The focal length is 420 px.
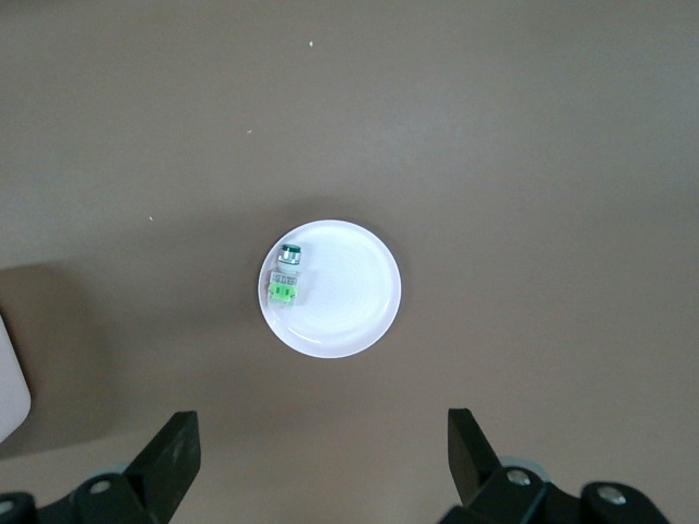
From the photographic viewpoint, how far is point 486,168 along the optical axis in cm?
54.7

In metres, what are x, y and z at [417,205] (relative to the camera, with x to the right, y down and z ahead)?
(0.086, -0.076, 0.552)

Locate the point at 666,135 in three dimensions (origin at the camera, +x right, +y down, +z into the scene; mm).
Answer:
(414, -168, 550)

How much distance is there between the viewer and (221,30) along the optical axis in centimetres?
50.0

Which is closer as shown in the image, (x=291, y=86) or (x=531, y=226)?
(x=291, y=86)

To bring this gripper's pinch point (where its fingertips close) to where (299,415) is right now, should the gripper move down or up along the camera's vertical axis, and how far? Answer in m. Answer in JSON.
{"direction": "down", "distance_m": 0.156}

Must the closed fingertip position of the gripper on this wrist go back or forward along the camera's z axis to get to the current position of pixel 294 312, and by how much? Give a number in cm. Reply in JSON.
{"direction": "forward", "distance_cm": 40.3}

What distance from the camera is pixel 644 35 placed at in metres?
0.525

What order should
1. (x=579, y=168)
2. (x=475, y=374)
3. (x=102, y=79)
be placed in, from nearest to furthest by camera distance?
(x=102, y=79) < (x=579, y=168) < (x=475, y=374)

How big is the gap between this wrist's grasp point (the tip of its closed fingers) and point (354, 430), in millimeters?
479

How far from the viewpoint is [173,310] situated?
561 mm

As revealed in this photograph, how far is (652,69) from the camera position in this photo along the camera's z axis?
534 mm

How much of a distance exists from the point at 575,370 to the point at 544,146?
321 mm

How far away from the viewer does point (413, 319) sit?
58.0 centimetres

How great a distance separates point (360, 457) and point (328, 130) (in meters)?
0.462

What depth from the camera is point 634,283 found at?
586 mm

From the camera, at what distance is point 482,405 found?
24.02 inches

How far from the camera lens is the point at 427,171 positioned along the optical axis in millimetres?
544

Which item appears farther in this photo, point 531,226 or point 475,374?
point 475,374

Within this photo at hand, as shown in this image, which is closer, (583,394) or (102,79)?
(102,79)

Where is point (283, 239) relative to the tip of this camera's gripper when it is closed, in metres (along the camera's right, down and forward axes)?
(-0.076, -0.090, 0.371)

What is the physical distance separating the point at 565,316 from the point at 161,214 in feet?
1.846

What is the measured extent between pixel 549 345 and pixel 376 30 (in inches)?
18.93

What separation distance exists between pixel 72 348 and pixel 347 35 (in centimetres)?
54.2

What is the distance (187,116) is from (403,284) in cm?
34.7

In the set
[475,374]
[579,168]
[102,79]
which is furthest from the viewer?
[475,374]

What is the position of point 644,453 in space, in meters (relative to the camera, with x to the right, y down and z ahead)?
(0.448, 0.290, 0.639)
